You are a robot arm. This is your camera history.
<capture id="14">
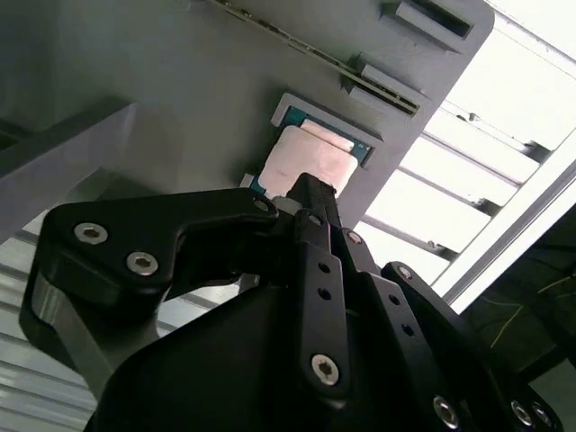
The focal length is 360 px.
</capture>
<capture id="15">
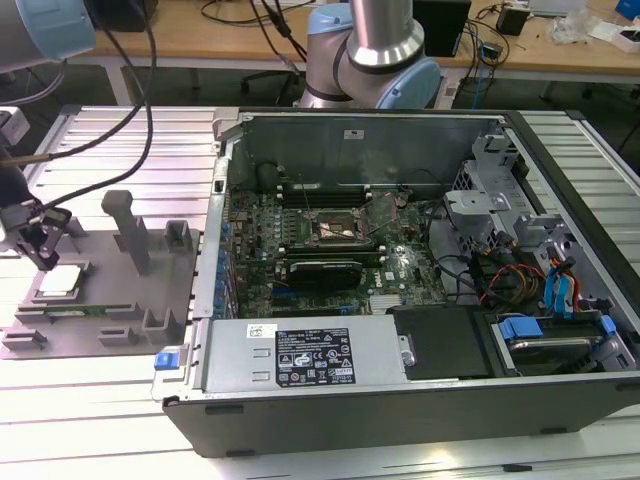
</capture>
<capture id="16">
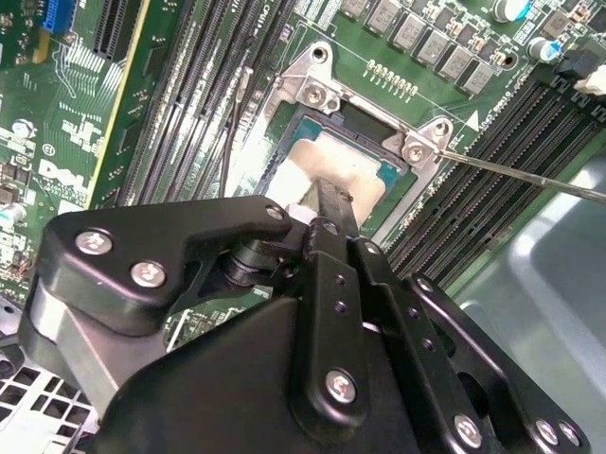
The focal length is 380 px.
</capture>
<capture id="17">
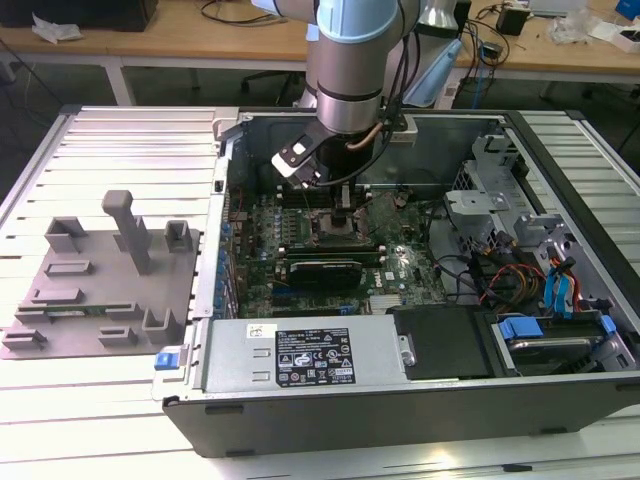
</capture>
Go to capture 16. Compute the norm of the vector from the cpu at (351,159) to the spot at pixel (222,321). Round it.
5 inches.
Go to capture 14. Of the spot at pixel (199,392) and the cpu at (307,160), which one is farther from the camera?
The cpu at (307,160).
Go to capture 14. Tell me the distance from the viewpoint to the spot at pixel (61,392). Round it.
13 inches.
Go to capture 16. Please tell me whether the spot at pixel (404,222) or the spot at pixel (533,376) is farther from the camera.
The spot at pixel (404,222).
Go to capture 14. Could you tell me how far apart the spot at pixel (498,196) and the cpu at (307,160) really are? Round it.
5 inches.
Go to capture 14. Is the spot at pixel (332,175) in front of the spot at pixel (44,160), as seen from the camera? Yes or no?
No.
